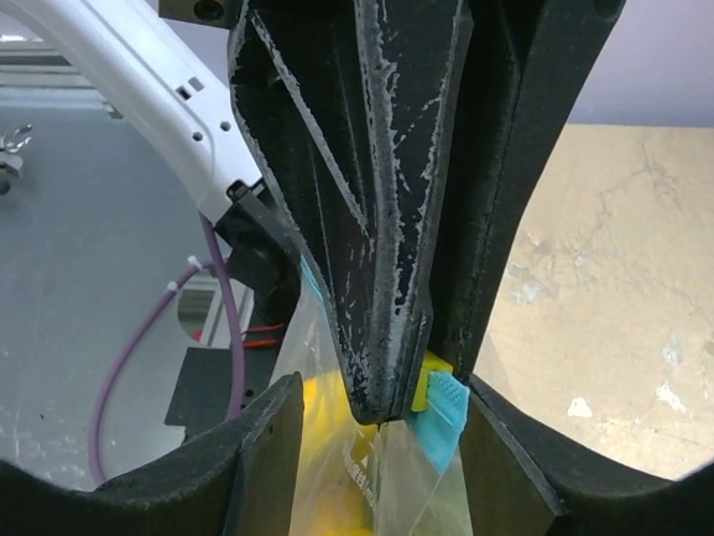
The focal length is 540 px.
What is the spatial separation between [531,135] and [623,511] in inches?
2.36

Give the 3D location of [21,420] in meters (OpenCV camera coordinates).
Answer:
(-0.256, 0.117, 0.418)

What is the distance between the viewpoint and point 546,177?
1.766 ft

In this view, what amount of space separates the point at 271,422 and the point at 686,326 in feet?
1.412

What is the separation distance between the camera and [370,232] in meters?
0.091

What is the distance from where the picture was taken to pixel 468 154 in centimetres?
8.8

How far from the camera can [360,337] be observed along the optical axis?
0.097 metres

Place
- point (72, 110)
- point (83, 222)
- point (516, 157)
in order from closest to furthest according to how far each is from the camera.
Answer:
1. point (516, 157)
2. point (83, 222)
3. point (72, 110)

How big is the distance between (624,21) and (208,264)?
1.542 feet

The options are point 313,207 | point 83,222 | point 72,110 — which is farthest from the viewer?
point 72,110

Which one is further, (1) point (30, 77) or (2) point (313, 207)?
(1) point (30, 77)

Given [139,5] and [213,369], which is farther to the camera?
[213,369]

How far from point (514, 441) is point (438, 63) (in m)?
0.061

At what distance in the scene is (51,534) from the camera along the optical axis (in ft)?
0.137

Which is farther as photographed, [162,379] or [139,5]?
[162,379]

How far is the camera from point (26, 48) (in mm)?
827

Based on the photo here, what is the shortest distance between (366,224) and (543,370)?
360 millimetres

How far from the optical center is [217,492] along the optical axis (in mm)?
70

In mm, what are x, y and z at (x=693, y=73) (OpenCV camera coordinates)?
(358, -207, 555)

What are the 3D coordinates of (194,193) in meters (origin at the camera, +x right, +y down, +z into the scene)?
(-0.102, -0.047, 0.348)

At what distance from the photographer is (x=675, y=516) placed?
41mm

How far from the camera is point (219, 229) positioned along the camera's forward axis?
0.363 meters

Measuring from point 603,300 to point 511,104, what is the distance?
16.16 inches
